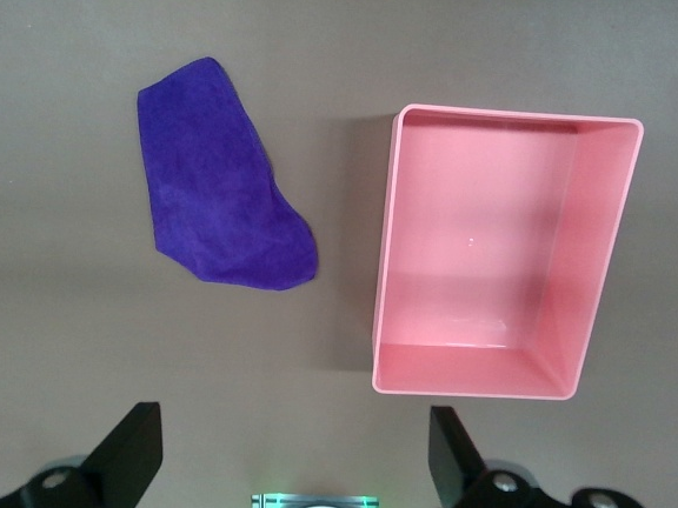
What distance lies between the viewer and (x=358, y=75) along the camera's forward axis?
0.510 m

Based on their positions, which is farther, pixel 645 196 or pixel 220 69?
pixel 645 196

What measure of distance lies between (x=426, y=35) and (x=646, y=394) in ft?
1.906

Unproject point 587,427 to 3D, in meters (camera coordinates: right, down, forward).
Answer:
(0.364, 0.254, 0.672)

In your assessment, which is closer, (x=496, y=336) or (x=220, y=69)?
(x=220, y=69)

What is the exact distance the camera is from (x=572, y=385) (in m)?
0.528

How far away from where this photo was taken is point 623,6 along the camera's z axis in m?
0.495

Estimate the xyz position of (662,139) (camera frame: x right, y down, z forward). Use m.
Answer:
(0.384, -0.137, 0.542)

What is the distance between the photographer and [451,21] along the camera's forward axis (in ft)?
1.623

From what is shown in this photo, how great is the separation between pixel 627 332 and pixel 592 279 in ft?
0.611

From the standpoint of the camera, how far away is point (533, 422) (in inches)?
26.20

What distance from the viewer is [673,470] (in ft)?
2.303

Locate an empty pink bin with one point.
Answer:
(387, 249)

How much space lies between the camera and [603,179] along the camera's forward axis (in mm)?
488

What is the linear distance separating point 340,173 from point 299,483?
47.4cm

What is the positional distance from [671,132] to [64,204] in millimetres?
733

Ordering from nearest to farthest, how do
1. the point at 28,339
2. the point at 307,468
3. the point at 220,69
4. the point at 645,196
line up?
the point at 220,69, the point at 645,196, the point at 28,339, the point at 307,468

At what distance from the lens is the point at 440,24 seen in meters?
0.495
